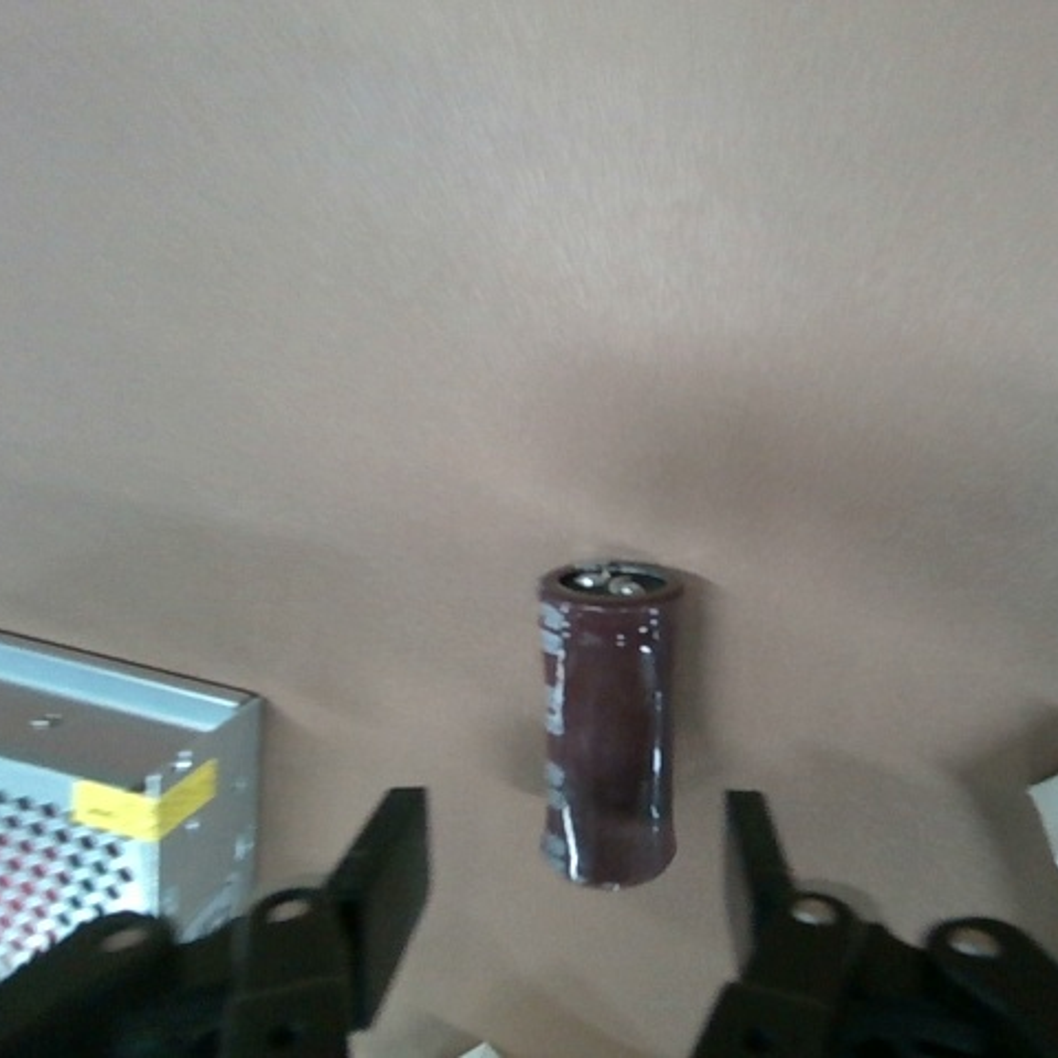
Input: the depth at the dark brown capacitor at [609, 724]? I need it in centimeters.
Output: 16.2 cm
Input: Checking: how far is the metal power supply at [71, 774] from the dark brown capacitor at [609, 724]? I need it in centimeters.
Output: 11.3 cm
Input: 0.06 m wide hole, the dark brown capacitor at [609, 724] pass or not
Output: yes
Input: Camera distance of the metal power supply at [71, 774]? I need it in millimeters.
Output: 175 mm
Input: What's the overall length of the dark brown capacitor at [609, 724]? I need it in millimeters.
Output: 65 mm
